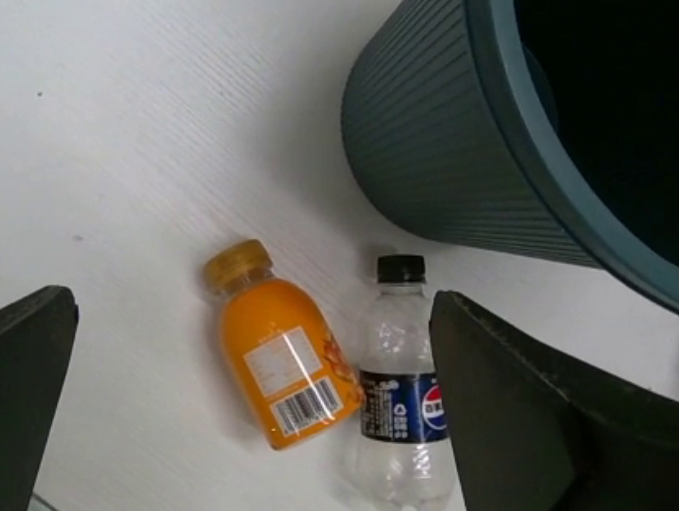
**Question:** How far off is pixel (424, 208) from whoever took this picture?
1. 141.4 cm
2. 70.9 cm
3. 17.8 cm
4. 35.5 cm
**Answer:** 4

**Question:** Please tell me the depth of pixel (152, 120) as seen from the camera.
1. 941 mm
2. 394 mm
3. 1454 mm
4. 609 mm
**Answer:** 2

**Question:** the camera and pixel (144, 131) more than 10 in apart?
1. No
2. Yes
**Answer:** 2

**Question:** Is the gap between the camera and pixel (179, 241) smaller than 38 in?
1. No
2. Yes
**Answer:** 2

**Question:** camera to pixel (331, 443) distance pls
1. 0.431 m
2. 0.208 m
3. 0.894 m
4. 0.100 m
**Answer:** 1

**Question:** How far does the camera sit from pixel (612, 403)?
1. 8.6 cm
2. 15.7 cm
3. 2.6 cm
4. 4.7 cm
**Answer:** 1

